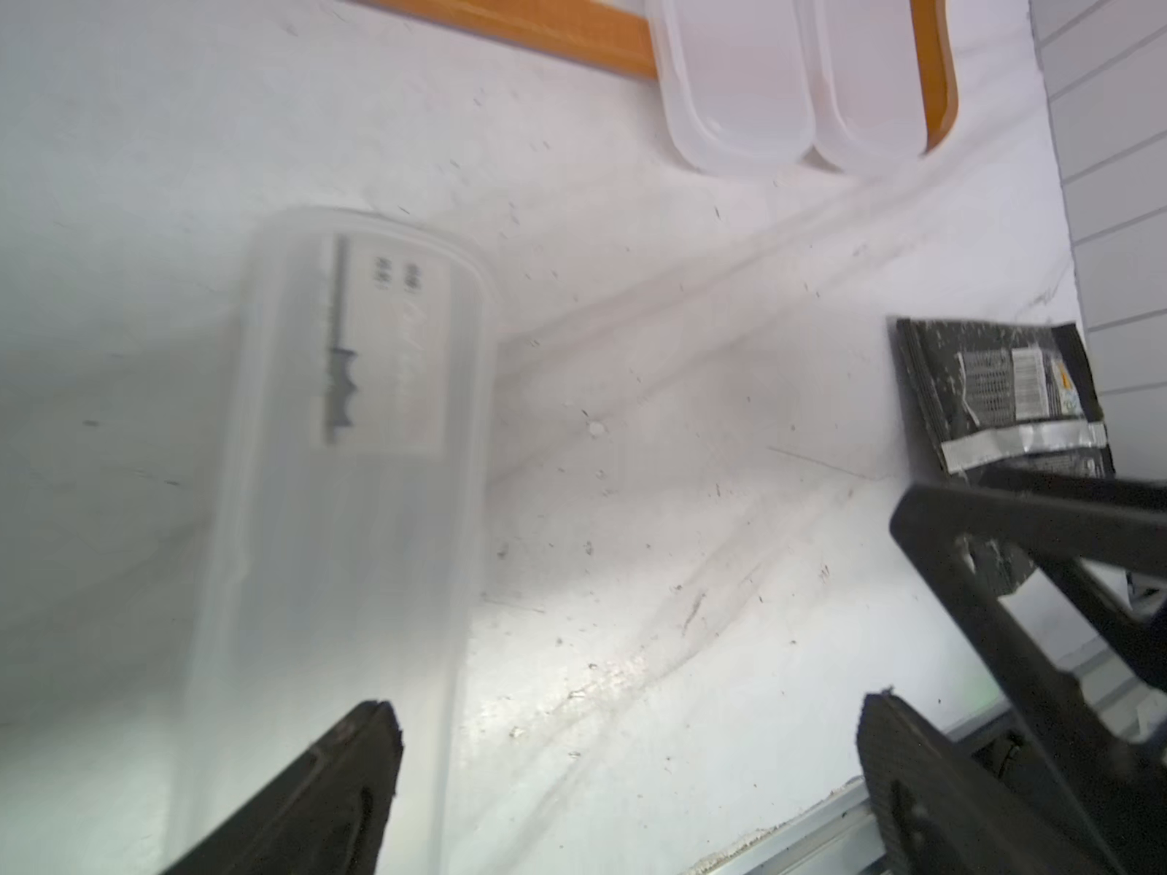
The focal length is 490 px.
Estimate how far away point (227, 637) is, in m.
0.147
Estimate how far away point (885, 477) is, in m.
0.285
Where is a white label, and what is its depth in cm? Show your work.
Position in the image: (1030, 372)
Edges: (1028, 348), (1032, 418)
Apparent span = √((1032 − 1028)² + (418 − 348)²) = 70 px
Physical span ≈ 4.7 cm
Depth = focal length × physical span ÷ apparent span = 490 × 4.7 ÷ 70 = 32.9 cm
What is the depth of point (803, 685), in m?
0.248
